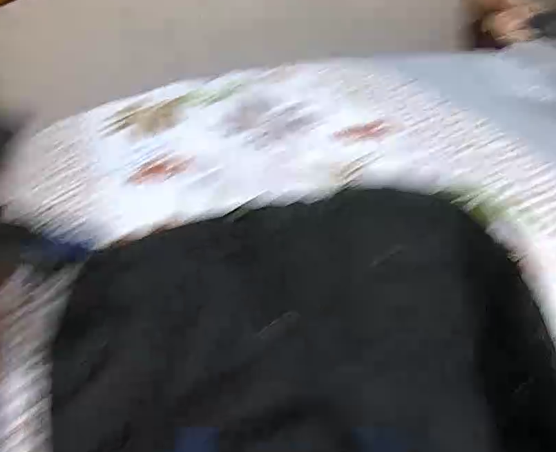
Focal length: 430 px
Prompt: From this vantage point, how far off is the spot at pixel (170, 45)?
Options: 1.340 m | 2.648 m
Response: 1.340 m

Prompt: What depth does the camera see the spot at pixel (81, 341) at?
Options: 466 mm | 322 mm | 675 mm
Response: 322 mm

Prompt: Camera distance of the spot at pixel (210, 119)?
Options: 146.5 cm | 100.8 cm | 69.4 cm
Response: 69.4 cm

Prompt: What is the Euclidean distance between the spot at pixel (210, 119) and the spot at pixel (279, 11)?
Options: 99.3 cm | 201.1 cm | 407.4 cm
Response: 99.3 cm

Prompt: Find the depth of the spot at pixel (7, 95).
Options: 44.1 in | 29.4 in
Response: 44.1 in

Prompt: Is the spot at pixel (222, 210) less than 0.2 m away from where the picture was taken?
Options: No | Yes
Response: No

